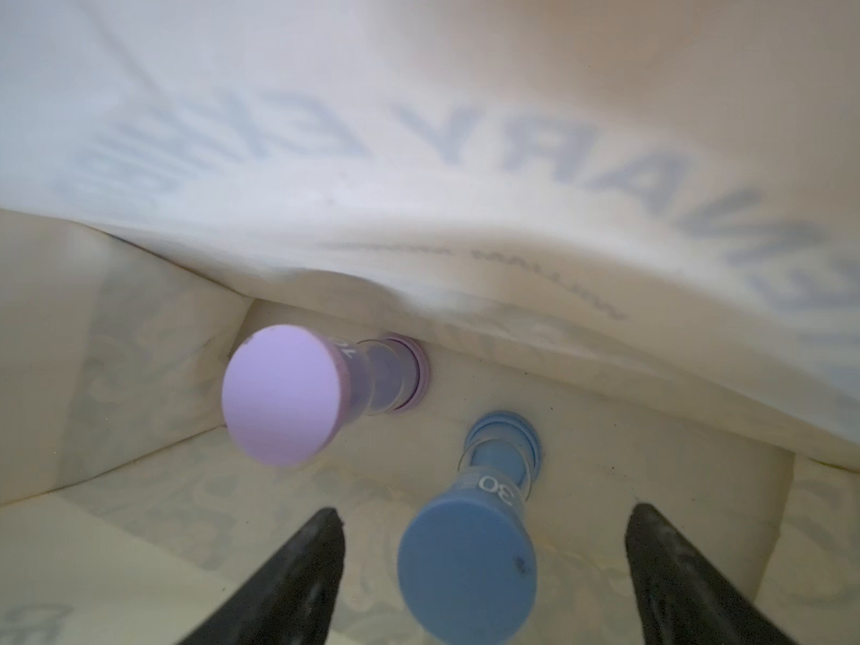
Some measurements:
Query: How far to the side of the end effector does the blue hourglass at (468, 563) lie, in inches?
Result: 0.2 inches to the left
